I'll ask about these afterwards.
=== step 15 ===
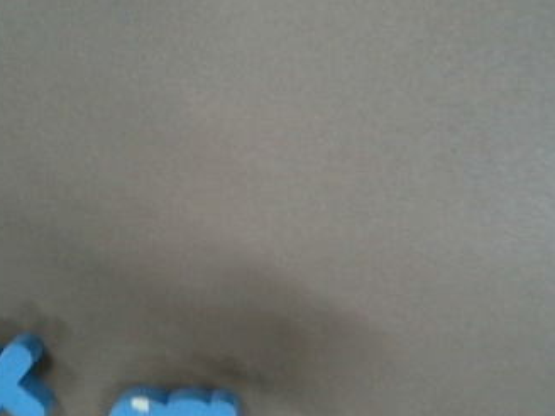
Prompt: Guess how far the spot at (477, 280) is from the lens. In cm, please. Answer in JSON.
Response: {"result_cm": 18.1}

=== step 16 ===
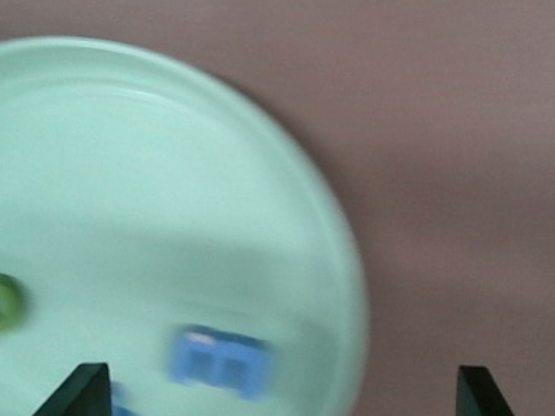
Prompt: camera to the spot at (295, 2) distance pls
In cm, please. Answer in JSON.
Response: {"result_cm": 21.3}

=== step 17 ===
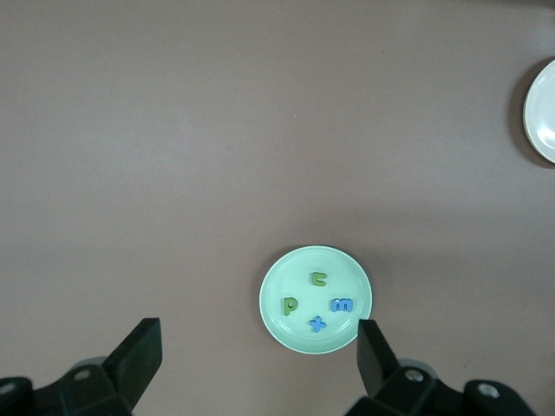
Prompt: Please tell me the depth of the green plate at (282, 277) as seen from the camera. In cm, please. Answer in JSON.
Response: {"result_cm": 60.7}

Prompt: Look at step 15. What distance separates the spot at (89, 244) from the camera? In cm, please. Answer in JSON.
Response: {"result_cm": 18.1}

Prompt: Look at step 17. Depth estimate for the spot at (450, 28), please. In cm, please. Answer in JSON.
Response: {"result_cm": 58.0}

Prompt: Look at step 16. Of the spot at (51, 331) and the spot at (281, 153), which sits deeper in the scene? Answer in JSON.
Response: {"result": "spot at (51, 331)"}

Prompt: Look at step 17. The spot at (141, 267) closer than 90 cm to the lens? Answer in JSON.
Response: {"result": true}

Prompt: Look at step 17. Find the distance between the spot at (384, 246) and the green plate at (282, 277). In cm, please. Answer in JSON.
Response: {"result_cm": 19.6}

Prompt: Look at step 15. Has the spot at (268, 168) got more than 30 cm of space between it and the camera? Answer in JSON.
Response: {"result": false}

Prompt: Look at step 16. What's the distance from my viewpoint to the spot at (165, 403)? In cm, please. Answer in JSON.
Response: {"result_cm": 24.8}

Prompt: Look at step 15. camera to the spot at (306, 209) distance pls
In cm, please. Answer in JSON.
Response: {"result_cm": 17.9}

